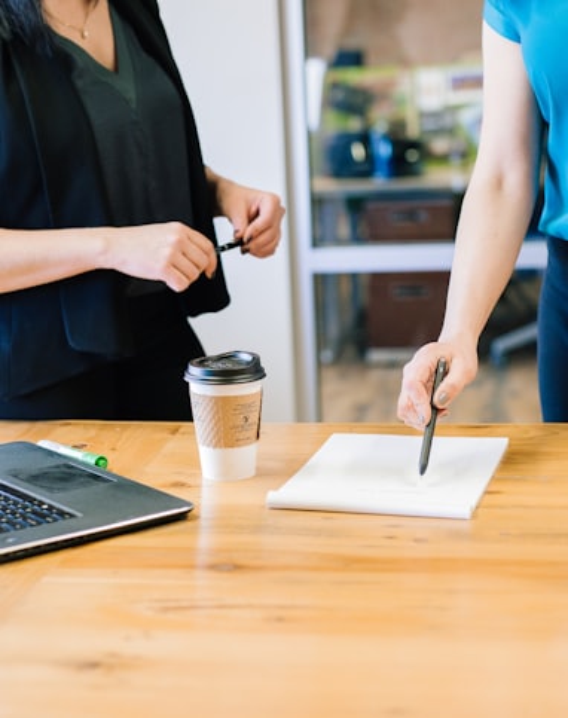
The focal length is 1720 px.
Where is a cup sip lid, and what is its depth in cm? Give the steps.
Pixel: (225, 369)
Edges: (185, 372), (262, 366)
Span in pixels = sqrt((262 - 185)^2 + (372 - 366)^2) = 77 px
Actual span: about 8.6 cm
Depth = focal length * actual span / span in pixels = 1720 * 8.6 / 77 = 192.1 cm
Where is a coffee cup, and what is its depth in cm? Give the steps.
Pixel: (226, 412)
Edges: (225, 353), (228, 479)
Span in pixels = sqrt((228 - 225)^2 + (479 - 353)^2) = 126 px
Actual span: about 14.2 cm
Depth = focal length * actual span / span in pixels = 1720 * 14.2 / 126 = 193.8 cm
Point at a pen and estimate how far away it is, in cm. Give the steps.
Pixel: (431, 416)
Edges: (421, 474), (442, 357)
Span in pixels = sqrt((442 - 421)^2 + (474 - 357)^2) = 119 px
Actual span: about 13.6 cm
Depth = focal length * actual span / span in pixels = 1720 * 13.6 / 119 = 196.6 cm
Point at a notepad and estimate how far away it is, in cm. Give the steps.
Pixel: (394, 476)
Edges: (266, 497), (495, 467)
Span in pixels = sqrt((495 - 266)^2 + (497 - 467)^2) = 231 px
Actual span: about 25.6 cm
Depth = focal length * actual span / span in pixels = 1720 * 25.6 / 231 = 190.6 cm
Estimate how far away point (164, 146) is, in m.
2.42
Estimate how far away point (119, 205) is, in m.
2.37
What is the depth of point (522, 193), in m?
2.19
